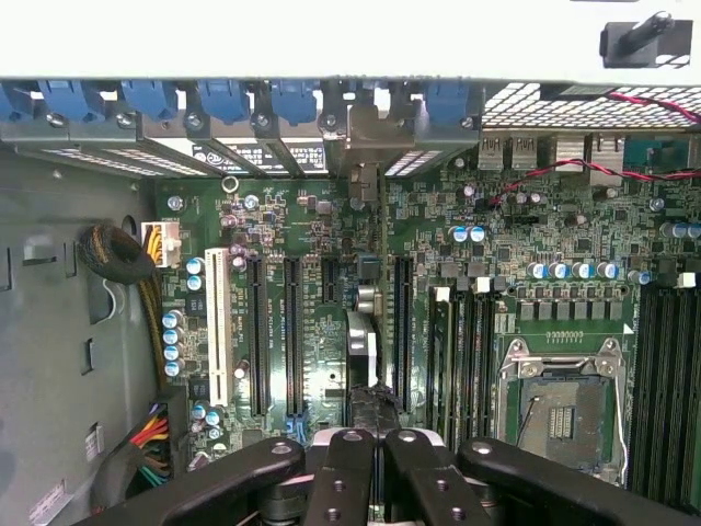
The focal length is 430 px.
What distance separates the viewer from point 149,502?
0.080 m

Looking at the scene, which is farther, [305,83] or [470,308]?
[470,308]

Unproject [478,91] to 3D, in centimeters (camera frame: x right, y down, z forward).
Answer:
(3.8, -5.2, 12.6)

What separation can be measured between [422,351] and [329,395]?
0.059m

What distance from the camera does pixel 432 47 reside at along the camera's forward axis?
8.7 centimetres

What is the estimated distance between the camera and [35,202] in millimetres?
152

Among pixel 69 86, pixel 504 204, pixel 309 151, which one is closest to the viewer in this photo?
pixel 69 86

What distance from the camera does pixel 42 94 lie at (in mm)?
121

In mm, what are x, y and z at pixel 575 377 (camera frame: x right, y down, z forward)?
(132, 64, 250)

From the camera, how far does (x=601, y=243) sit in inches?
9.62

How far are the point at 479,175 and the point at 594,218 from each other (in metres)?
0.071

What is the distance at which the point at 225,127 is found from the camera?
129mm

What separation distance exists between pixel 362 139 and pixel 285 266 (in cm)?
12.0

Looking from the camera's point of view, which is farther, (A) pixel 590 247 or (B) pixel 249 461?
(A) pixel 590 247

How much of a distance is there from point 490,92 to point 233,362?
190mm

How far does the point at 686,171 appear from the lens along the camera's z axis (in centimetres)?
23.6

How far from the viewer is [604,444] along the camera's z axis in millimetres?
255

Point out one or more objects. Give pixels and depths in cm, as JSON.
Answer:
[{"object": "motherboard", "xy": [329, 317], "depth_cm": 24.4}]
